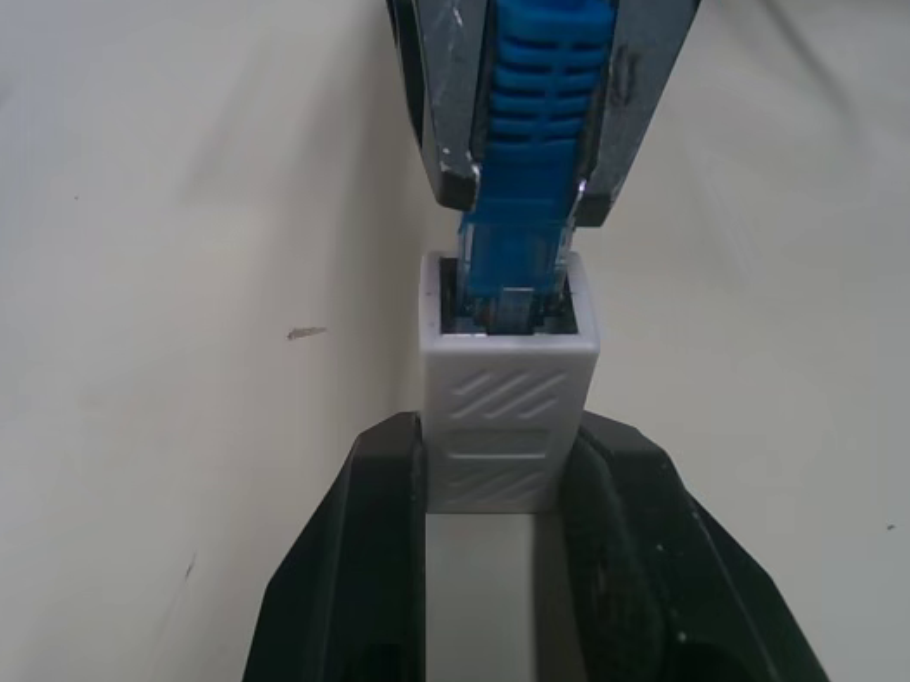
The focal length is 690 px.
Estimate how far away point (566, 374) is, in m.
0.078
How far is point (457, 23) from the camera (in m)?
0.062
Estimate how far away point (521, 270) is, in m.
0.075
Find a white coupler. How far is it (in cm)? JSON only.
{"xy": [500, 409], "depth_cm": 8.1}
